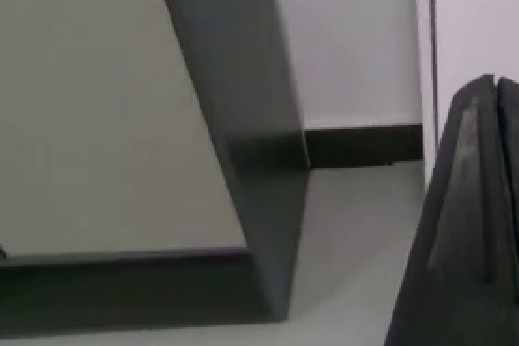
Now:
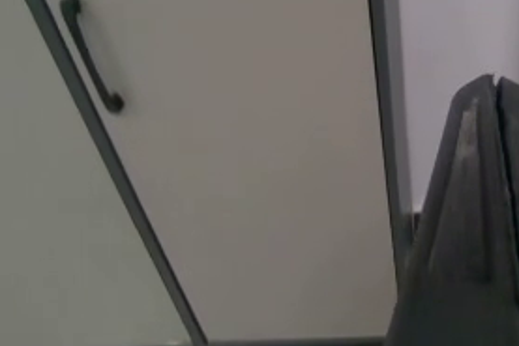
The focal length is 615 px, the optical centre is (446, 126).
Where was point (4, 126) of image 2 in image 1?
out of view
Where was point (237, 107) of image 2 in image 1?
out of view
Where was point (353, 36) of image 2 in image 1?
out of view
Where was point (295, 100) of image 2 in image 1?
out of view
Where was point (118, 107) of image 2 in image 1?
out of view
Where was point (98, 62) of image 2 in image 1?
out of view
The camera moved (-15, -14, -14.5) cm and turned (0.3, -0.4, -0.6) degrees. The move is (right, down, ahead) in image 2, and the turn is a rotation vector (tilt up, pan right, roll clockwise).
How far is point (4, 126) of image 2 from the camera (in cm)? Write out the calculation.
Same point in image 1: out of view, so can't triangulate
Depth by eye ≈ 54.0 cm
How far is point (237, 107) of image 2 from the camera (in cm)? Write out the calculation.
Same point in image 1: out of view, so can't triangulate
Depth by eye ≈ 54.6 cm
